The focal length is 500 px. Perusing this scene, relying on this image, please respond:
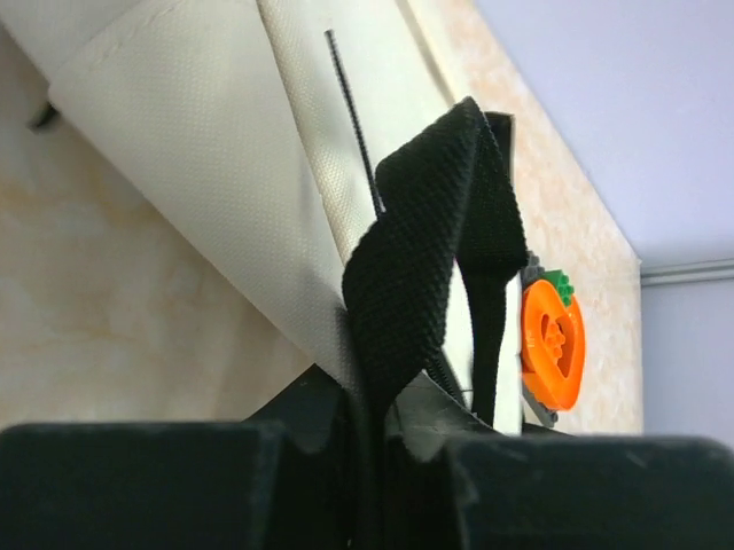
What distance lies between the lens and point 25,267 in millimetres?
179

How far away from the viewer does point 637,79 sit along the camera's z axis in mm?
541

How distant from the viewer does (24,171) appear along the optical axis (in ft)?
0.599

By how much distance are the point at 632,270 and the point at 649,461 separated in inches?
36.55

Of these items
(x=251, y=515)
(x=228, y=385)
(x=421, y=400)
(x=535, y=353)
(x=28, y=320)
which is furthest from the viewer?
(x=535, y=353)

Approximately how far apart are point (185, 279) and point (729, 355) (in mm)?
898

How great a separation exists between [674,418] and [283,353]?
2.659ft

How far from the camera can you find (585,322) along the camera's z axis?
0.632 metres

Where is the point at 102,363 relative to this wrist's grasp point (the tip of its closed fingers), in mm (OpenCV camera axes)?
(-105, 16, 46)

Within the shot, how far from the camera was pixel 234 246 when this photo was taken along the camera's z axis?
0.382 feet

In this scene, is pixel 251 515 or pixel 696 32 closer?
pixel 251 515

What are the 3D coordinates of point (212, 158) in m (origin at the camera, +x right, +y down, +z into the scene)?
(-0.037, -0.028, 0.119)

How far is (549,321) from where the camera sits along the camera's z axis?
0.471 m

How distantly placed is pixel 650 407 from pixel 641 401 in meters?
0.076

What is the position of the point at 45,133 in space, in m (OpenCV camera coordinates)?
(-0.124, -0.054, 0.189)

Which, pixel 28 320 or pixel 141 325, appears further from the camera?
pixel 141 325

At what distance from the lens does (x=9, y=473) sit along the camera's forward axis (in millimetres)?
32

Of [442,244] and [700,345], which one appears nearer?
[442,244]

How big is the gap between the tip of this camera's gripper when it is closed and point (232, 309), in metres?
0.115

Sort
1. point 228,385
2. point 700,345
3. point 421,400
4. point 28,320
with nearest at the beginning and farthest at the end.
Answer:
point 421,400, point 28,320, point 228,385, point 700,345

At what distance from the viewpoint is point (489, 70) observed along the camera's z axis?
501 millimetres

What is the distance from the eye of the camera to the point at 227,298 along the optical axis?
0.242 meters

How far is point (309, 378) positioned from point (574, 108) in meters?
0.602

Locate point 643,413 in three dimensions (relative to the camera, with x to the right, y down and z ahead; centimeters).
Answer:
(44.9, 22.4, 79.6)

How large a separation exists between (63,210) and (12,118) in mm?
37

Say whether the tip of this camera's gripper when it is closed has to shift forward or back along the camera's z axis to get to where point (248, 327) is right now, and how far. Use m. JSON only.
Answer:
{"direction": "forward", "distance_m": 0.100}

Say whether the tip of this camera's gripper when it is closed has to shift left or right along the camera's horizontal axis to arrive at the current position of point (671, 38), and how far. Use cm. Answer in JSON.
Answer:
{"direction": "right", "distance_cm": 30.3}
